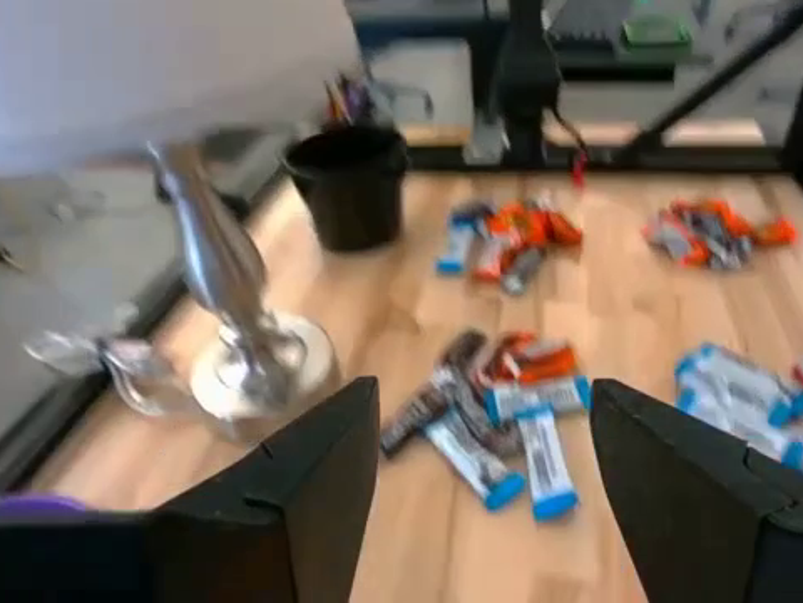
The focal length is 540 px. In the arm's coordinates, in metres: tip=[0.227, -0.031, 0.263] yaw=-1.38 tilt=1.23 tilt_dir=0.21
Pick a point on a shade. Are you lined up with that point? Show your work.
Shade: pixel (49, 82)
Spot straight below the gripper: below the picture
Offset right in the picture ≈ -0.165 m
Offset up in the picture ≈ 0.149 m
Picture right, in the arm's axes = (cos(yaw), sin(yaw)) = (cos(-1.38), sin(-1.38)) = (0.190, -0.982)
Picture up, in the arm's axes = (-sin(yaw), cos(yaw)) = (0.982, 0.190)
Move = offset right * picture right + offset up * picture up = -0.165 * (0.190, -0.982) + 0.149 * (0.982, 0.190) = (0.115, 0.190) m
New position = tip + move = (0.227, -0.031) + (0.115, 0.190) = (0.342, 0.159) m
Length of the move = sqrt(0.115^2 + 0.190^2) = 0.222 m
Lined up (within 0.02 m)? 0.222 >= 0.02, so no
